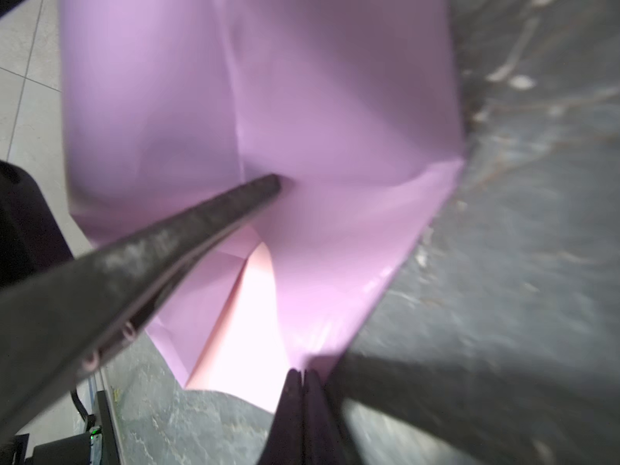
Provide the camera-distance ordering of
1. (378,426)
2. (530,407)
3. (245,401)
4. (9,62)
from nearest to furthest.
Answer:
1. (530,407)
2. (378,426)
3. (245,401)
4. (9,62)

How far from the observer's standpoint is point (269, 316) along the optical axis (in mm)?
119

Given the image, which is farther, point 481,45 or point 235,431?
point 235,431

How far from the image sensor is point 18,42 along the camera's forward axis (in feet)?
1.508

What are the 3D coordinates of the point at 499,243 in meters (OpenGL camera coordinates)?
(0.046, -0.002, -0.064)

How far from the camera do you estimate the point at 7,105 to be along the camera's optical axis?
453mm

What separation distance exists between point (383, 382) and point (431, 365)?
1.6cm

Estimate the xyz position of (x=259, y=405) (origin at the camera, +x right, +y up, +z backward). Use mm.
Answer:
(-23, -74, -118)

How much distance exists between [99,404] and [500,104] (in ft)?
1.692

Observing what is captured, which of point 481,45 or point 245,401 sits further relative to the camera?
point 245,401

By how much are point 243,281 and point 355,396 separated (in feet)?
0.257

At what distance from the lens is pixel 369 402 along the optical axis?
0.081 m

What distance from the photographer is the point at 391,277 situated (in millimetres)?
81

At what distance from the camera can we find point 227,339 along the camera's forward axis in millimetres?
143

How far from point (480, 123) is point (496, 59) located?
1.6cm

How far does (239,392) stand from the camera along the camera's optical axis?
13.0 centimetres

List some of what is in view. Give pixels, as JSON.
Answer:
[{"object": "paper", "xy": [331, 101]}]

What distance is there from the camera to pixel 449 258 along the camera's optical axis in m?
0.071
